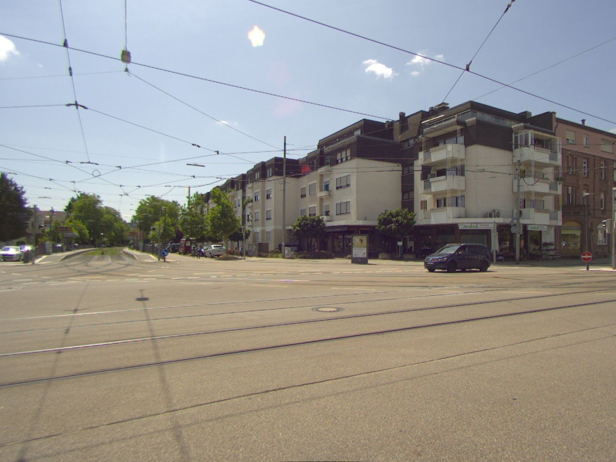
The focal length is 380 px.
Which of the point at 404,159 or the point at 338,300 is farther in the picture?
the point at 404,159

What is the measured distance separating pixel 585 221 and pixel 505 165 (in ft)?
39.4

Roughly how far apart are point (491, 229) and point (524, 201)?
8883mm

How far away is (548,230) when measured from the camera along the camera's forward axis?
38552mm

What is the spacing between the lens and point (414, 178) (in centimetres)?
3997

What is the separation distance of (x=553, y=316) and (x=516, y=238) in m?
27.2

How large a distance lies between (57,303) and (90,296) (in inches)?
37.4

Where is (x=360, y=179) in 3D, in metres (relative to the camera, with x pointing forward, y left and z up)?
(39.73, -5.60, 5.15)

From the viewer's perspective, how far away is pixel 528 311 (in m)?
8.01

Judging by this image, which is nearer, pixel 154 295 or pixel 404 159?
pixel 154 295

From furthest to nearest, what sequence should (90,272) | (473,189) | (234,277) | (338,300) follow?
(473,189)
(90,272)
(234,277)
(338,300)

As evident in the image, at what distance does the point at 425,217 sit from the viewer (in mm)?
35974

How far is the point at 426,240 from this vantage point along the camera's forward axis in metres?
38.2

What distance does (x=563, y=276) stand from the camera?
16580mm

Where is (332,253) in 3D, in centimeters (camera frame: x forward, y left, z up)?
(4025, -263, -228)

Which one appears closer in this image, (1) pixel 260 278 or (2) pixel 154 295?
(2) pixel 154 295

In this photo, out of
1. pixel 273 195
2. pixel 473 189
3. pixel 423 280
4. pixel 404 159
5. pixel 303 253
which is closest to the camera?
pixel 423 280

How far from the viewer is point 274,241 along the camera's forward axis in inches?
1972

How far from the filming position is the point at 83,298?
928 centimetres

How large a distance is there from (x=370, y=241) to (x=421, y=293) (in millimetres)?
30154

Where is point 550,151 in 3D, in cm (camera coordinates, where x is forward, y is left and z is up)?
(3647, -2399, 755)

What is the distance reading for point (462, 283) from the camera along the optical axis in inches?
525

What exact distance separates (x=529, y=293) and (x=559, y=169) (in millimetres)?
36644
